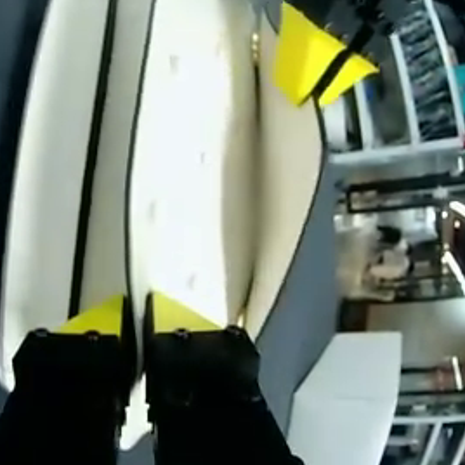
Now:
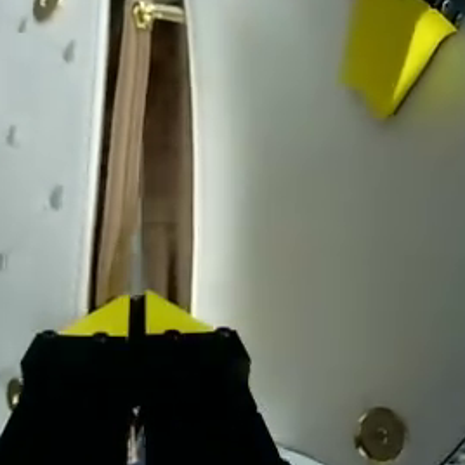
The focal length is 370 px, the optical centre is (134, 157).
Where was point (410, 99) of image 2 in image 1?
moved
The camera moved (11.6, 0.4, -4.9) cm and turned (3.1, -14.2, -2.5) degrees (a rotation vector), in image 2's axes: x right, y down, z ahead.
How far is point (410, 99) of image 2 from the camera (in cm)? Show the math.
In image 1: it moved, so can't triangulate
Depth by eye ~ 8.4 cm
